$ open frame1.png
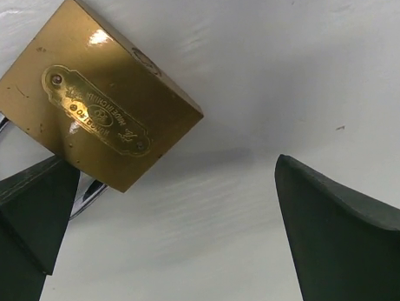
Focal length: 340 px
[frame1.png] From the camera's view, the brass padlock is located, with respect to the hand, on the left.
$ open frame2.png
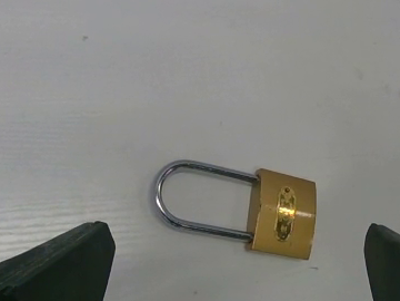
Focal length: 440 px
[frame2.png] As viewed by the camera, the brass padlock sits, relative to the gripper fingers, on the right.
